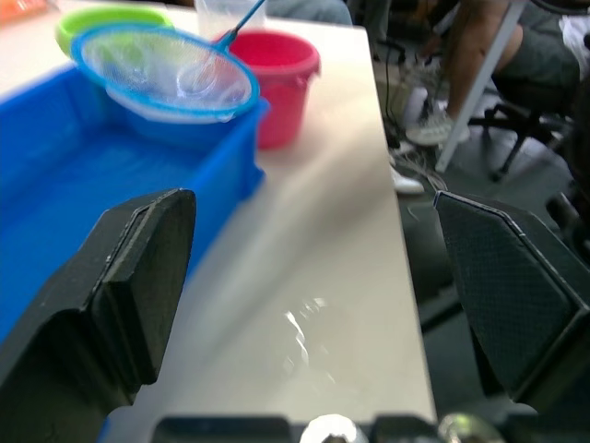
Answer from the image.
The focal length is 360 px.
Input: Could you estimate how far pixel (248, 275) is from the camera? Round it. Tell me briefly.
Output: About 11 inches.
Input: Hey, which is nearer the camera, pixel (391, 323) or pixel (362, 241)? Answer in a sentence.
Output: It looks like pixel (391, 323) is nearer.
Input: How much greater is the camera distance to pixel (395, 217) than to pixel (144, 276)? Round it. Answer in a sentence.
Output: Pixel (395, 217) is 11 inches farther back.
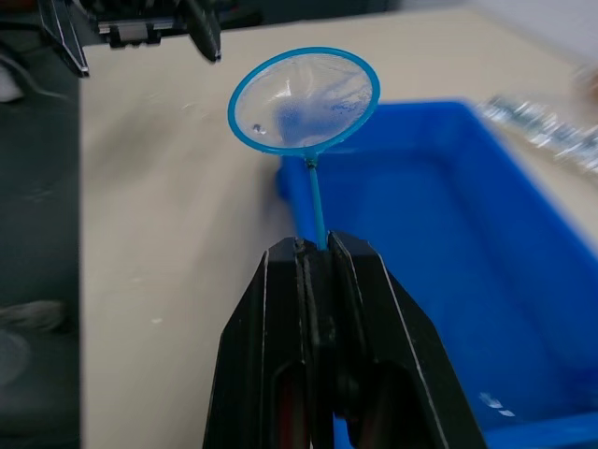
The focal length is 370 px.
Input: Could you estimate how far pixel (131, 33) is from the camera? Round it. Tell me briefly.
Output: About 11 inches.
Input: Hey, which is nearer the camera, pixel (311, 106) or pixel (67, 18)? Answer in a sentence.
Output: It looks like pixel (311, 106) is nearer.
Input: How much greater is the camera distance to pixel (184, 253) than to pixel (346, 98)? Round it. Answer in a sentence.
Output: Pixel (184, 253) is 6 inches farther back.
